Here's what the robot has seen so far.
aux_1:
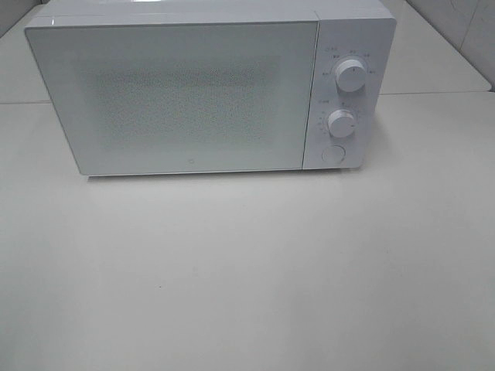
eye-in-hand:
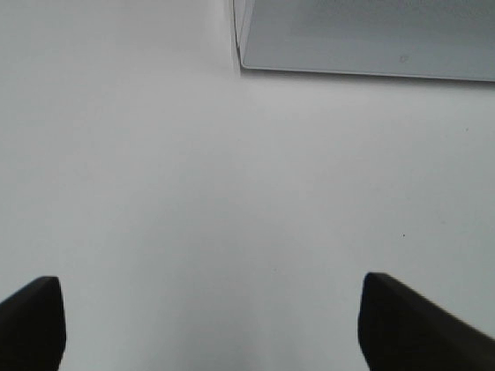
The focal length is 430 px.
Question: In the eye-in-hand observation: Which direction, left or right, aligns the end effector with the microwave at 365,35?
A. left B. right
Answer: B

